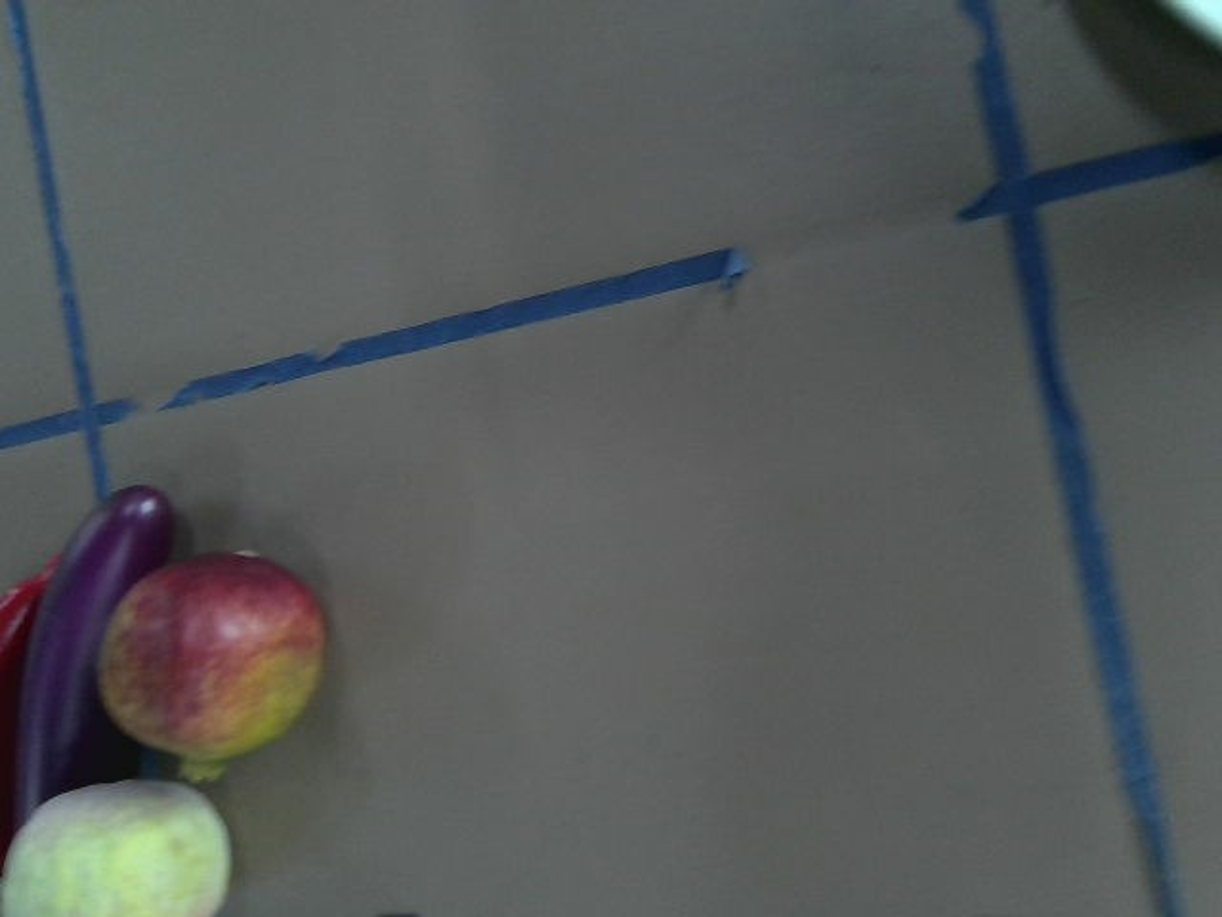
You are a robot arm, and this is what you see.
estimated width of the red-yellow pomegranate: 3 inches.
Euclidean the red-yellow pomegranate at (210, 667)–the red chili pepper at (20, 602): 6 inches.
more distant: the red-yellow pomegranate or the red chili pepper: The red chili pepper.
